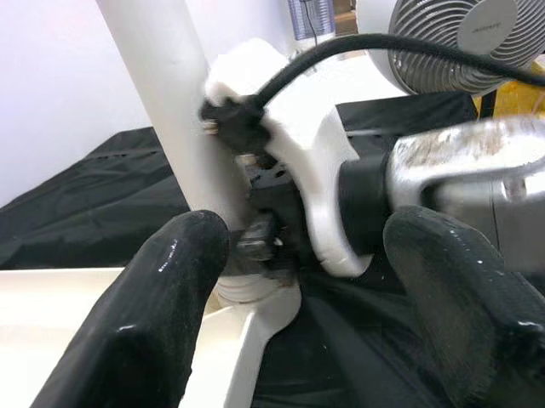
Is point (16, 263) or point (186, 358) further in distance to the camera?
point (16, 263)

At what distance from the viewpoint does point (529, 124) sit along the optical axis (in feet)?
0.389

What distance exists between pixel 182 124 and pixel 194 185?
31 millimetres

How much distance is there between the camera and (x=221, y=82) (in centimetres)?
12.9

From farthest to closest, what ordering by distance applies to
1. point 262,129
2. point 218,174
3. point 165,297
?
point 218,174
point 262,129
point 165,297

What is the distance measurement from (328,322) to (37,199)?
1.532 feet

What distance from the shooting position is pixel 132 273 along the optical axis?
6.5 cm

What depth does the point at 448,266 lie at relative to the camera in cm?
6.9

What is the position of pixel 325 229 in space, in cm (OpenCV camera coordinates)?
(2.0, 1.1, 14.3)

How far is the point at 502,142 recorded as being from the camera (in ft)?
0.389

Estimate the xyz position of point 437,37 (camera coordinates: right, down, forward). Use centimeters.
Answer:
(23.0, -24.0, 49.7)

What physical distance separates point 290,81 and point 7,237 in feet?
1.460

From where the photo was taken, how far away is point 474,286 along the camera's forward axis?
0.203ft

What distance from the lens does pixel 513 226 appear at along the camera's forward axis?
0.117 metres

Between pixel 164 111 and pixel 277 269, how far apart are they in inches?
3.59

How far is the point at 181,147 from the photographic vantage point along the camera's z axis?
0.537 feet

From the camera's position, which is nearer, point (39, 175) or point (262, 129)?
point (262, 129)

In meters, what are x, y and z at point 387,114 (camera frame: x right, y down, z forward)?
(0.150, -0.122, 0.472)

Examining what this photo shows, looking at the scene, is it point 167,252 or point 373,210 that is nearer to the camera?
point 167,252

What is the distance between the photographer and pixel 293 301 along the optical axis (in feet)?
0.745

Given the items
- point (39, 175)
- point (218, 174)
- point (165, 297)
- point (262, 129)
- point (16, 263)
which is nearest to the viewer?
point (165, 297)

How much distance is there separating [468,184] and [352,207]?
0.044 meters

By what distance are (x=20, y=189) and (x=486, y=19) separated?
2.364 ft
